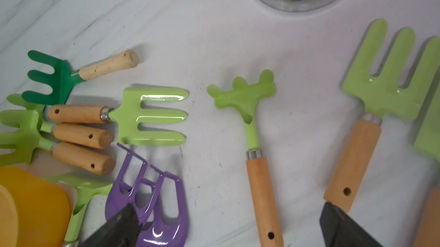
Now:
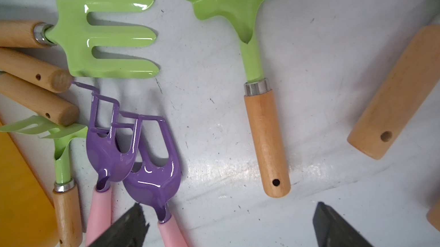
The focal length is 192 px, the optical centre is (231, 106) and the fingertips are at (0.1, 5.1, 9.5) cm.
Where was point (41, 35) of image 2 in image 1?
[105, 114]
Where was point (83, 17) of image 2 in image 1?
[138, 103]
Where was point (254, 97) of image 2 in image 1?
[253, 160]
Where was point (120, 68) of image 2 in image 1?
[155, 137]
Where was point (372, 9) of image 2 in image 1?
[325, 109]
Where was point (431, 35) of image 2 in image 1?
[361, 125]
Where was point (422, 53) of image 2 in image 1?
[357, 135]
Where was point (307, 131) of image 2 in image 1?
[294, 193]
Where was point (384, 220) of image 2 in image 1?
out of view
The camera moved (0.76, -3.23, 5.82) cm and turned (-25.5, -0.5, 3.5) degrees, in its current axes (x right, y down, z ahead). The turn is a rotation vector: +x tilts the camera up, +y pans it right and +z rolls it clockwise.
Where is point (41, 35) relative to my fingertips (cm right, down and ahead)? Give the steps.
Same point in image 1: (105, 114)
Lens distortion: small
Without the rotation = (105, 114) rotated by (25.5, 0.5, -3.5) degrees = (96, 33)
Parallax in x = 96 - 41 = 55 px
Pixels from centre = 96 - 231 = -135 px
Depth = (focal length · move right - pixels from centre · move ahead) / parallax = (192 · 0.76 - (-135) · 5.82) / 55 = (145.92 - (-785.7)) / 55 = 931.62 / 55 = 16.9 cm
Right of the camera ≈ -16.8 cm
Down from the camera ≈ -5.9 cm
From the fingertips = (right, down, depth) - fingertips = (-16.8, -5.9, 16.9) - (0.1, 5.1, 9.5) = (-16.9, -11.0, 7.4) cm
Between the fingers? no
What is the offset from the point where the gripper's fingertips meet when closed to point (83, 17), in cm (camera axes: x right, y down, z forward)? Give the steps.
Same point in image 1: (138, 103)
Lens distortion: small
Without the rotation = (138, 103) rotated by (25.5, 0.5, -3.5) degrees = (127, 18)
Parallax in x = 127 - 83 = 44 px
Pixels from centre = 127 - 231 = -104 px
Depth = (focal length · move right - pixels from centre · move ahead) / parallax = (192 · 0.76 - (-104) · 5.82) / 44 = (145.92 - (-605.28)) / 44 = 751.2 / 44 = 17.1 cm
Right of the camera ≈ -13.3 cm
Down from the camera ≈ -7.4 cm
From the fingertips = (right, down, depth) - fingertips = (-13.3, -7.4, 17.1) - (0.1, 5.1, 9.5) = (-13.4, -12.5, 7.6) cm
Between the fingers? no
